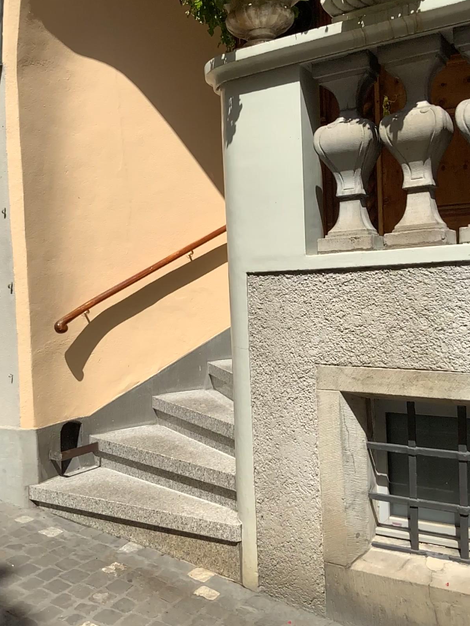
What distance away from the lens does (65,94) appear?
12.2 feet

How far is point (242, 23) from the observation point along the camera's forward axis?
2.69m

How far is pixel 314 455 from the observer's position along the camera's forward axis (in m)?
2.59

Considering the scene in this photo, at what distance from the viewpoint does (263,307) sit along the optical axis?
2.69 metres

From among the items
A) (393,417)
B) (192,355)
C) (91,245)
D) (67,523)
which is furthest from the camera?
(192,355)

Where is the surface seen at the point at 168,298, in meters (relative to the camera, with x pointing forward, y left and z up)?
(4.10, 0.43, 0.09)

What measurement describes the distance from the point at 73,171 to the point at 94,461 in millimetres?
1737

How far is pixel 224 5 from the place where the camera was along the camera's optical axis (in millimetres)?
2737

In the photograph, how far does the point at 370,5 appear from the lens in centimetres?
235

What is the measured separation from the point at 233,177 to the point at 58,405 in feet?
5.89

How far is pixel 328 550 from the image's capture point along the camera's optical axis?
2.58m

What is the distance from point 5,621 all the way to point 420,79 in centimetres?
260

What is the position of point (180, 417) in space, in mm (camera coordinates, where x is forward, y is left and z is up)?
(3521, 302, -578)

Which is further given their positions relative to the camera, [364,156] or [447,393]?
[364,156]

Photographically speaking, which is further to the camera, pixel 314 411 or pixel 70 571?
pixel 70 571

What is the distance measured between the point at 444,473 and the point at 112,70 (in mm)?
2982

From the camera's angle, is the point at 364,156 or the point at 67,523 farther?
the point at 67,523

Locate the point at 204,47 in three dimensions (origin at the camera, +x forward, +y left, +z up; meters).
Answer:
(4.20, 0.21, 1.78)

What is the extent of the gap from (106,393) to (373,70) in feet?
8.04

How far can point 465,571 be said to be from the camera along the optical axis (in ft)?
7.66

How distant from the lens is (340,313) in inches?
98.8

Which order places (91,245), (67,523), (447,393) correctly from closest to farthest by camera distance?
(447,393) → (67,523) → (91,245)

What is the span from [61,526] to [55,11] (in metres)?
2.86
